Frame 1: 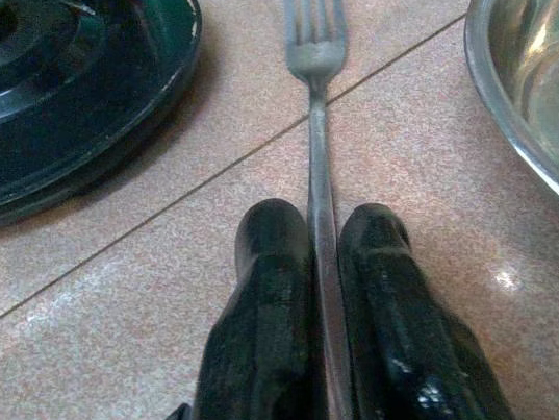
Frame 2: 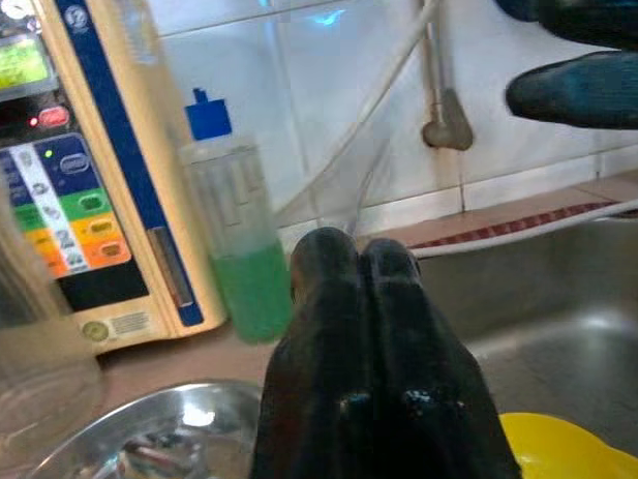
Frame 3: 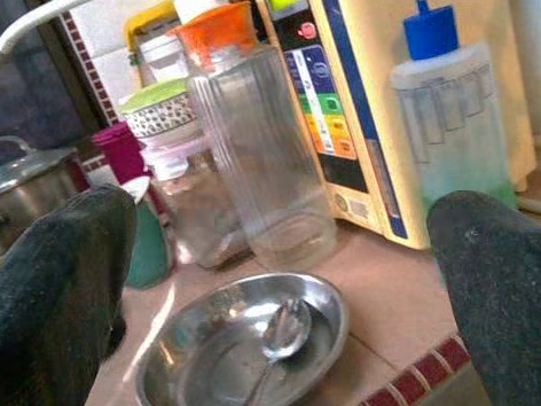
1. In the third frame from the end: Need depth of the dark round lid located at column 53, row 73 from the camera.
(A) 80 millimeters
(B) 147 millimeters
(B)
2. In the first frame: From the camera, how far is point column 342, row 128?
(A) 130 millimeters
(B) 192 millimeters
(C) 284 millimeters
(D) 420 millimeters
(A)
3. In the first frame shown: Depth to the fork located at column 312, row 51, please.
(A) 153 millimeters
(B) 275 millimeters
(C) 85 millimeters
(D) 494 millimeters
(A)
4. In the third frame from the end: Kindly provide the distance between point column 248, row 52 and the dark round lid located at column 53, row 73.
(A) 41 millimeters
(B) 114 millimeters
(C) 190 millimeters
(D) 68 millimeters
(D)
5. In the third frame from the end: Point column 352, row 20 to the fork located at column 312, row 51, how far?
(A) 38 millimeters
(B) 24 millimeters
(B)
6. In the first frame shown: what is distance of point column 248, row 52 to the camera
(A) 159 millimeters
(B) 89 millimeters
(A)
